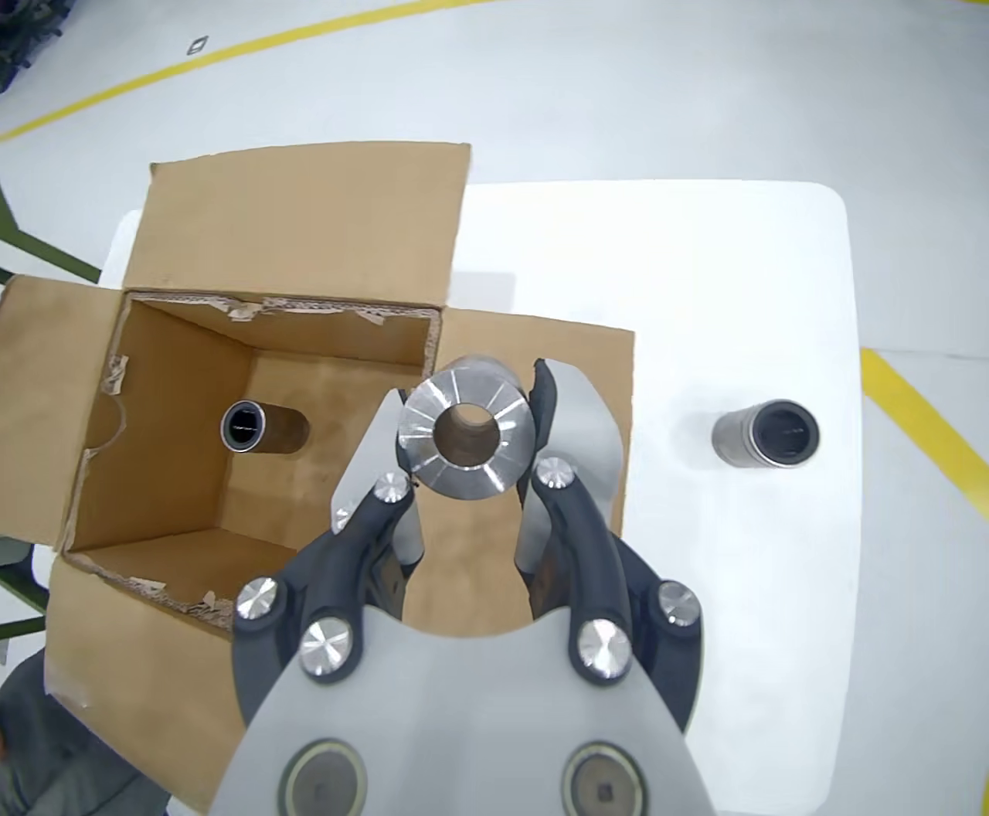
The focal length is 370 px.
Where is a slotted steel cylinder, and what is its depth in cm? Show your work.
Position in the image: (466, 436)
Endpoints: (439, 371), (497, 494)
Size in the image = √((497 - 439)² + (494 - 371)²) = 136 px
Actual size ≈ 3.6 cm
Depth = focal length · actual size / size in the image = 370 · 3.6 / 136 = 9.8 cm
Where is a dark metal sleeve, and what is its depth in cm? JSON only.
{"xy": [259, 427], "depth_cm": 34.7}
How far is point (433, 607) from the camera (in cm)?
20.8
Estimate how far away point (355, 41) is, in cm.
154.3
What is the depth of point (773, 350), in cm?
33.5
